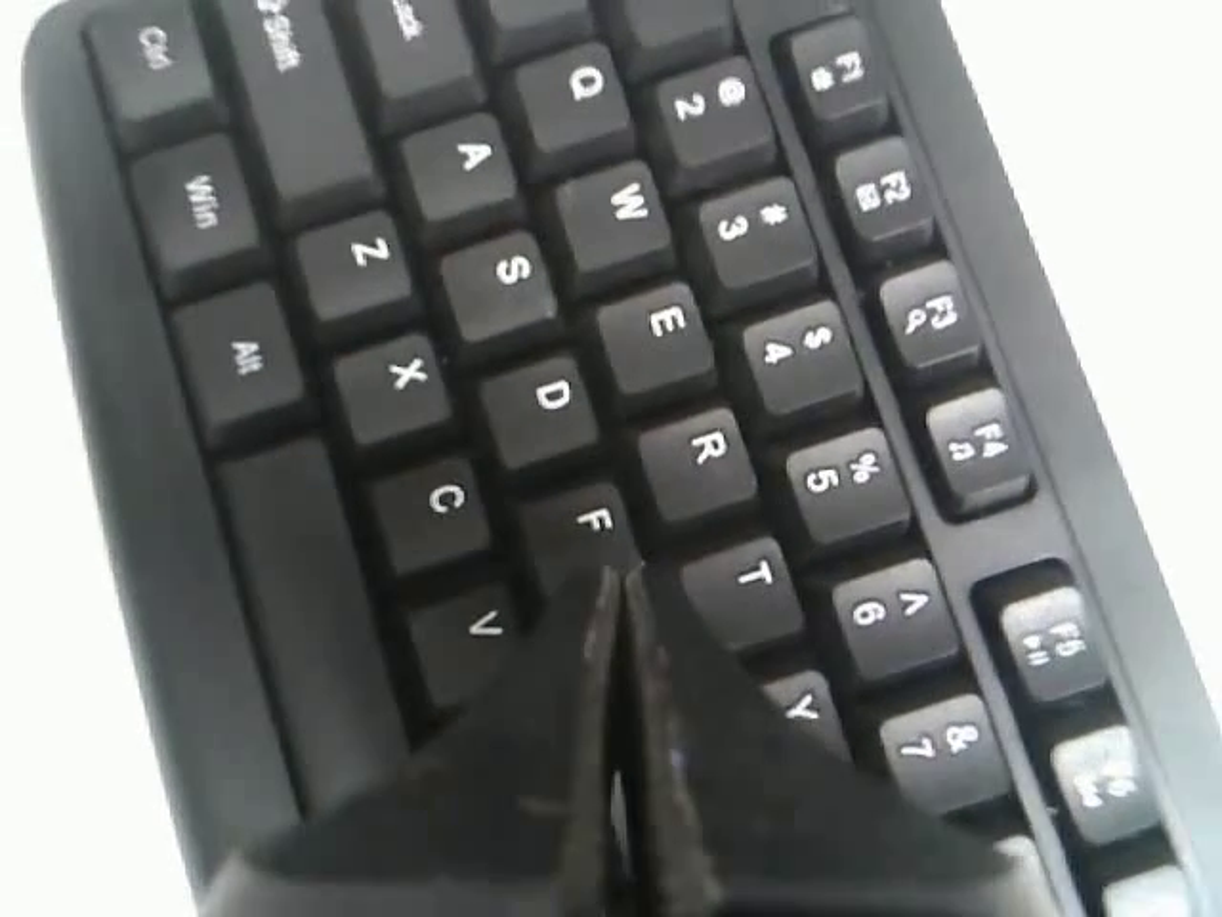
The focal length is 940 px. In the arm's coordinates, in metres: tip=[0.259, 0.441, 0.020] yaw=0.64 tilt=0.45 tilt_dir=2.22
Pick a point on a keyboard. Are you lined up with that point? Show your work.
Keyboard: at (464, 300)
Where the gripper would land: (620, 674)
Gap right in the picture ≈ -0.023 m
Gap up in the picture ≈ 0.051 m
Picture right, in the arm's axes = (cos(yaw), sin(yaw)) = (cos(0.64), sin(0.64)) = (0.802, 0.597)
Picture up, in the arm's axes = (-sin(yaw), cos(yaw)) = (-0.597, 0.802)
Move = gap right × picture right + gap up × picture up = -0.023 × (0.802, 0.597) + 0.051 × (-0.597, 0.802) = (-0.049, 0.027) m
Goal = tip + move = (0.259, 0.441) + (-0.049, 0.027) = (0.210, 0.468) m
Length of the move = √((-0.049)² + 0.027²) = 0.056 m
Lined up (within 0.02 m)? 0.056 ≥ 0.02, so no
